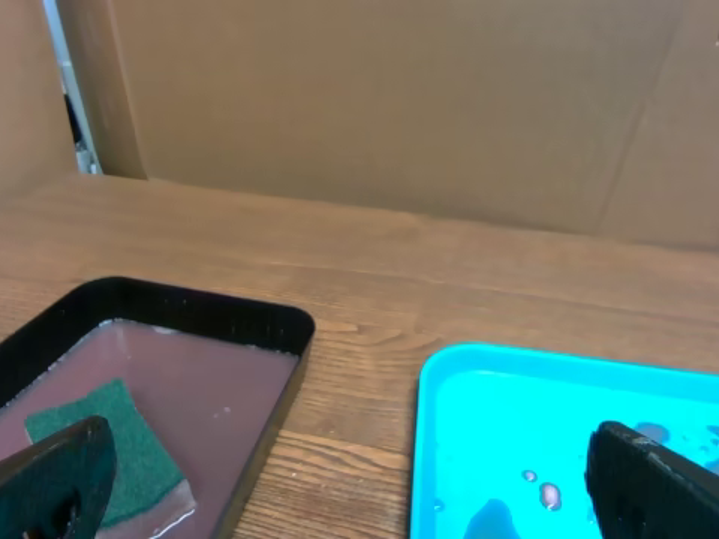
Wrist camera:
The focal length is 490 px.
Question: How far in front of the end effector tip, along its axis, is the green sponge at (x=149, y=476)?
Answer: The green sponge at (x=149, y=476): 10.1 cm.

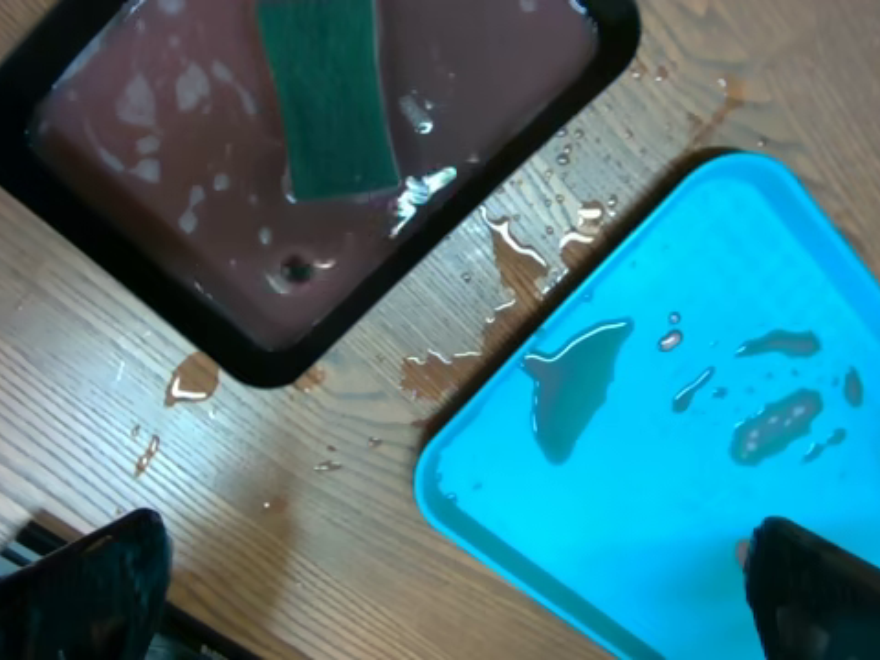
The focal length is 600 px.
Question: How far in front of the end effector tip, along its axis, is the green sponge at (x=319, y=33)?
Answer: The green sponge at (x=319, y=33): 23.3 cm.

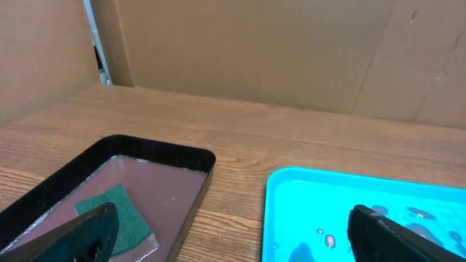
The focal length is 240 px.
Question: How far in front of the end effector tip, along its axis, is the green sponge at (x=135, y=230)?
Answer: The green sponge at (x=135, y=230): 10.3 cm.

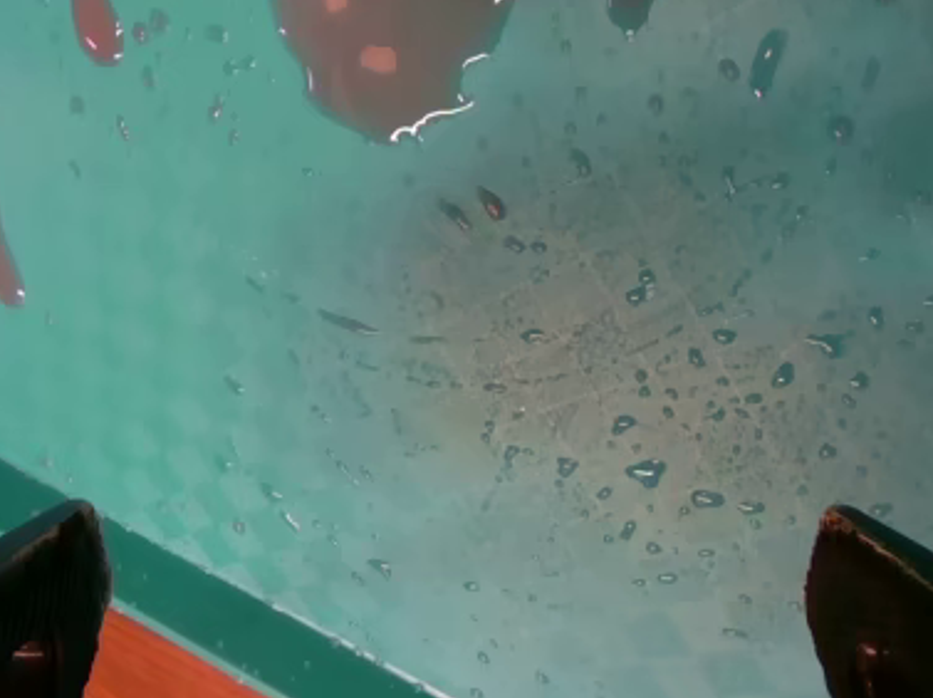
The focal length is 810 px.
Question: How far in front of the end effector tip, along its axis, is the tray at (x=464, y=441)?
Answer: The tray at (x=464, y=441): 7.0 cm.

